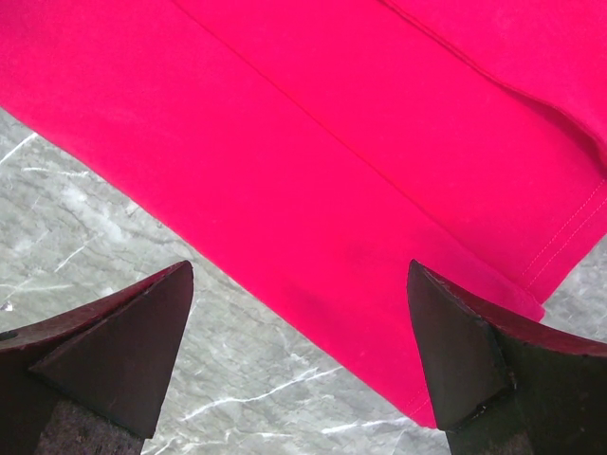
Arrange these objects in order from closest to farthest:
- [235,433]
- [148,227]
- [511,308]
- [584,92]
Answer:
[584,92], [511,308], [148,227], [235,433]

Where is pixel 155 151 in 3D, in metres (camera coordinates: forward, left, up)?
(0.227, 0.095, 0.046)

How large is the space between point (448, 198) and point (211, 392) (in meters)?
0.207

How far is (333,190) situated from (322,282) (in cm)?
5.7

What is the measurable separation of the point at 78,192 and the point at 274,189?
5.21 inches

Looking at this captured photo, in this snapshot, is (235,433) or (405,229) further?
(235,433)

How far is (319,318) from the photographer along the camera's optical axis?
23.5 centimetres

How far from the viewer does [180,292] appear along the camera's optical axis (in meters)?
0.136

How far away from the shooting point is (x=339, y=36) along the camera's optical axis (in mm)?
206

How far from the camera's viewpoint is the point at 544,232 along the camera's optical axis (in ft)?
0.707

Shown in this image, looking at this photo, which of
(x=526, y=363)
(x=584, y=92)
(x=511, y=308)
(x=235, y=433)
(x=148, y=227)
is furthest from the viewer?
(x=235, y=433)

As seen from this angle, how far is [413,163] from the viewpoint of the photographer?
21.6 cm

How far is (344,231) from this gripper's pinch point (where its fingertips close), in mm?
81

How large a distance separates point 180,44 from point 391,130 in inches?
5.16

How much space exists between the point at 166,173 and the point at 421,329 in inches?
6.90

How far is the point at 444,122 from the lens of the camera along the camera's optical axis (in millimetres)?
210

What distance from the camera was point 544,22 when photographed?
7.36 inches

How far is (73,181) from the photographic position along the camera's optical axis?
0.793ft

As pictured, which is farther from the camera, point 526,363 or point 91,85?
point 91,85

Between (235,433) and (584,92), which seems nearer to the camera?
(584,92)

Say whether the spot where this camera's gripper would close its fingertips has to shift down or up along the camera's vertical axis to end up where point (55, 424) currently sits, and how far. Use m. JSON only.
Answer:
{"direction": "down", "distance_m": 0.020}

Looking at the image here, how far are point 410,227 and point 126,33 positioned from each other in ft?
0.661

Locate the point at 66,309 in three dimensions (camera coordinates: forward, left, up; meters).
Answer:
(0.261, 0.173, -0.059)

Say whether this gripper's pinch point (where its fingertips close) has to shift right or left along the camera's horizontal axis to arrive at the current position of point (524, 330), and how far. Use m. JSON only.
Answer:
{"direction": "right", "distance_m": 0.052}

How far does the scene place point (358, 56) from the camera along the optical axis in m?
0.207

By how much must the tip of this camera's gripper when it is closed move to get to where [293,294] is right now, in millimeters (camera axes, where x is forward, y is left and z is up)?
(85, 6, -25)

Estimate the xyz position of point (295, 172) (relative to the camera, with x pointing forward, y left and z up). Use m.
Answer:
(0.222, 0.009, 0.032)
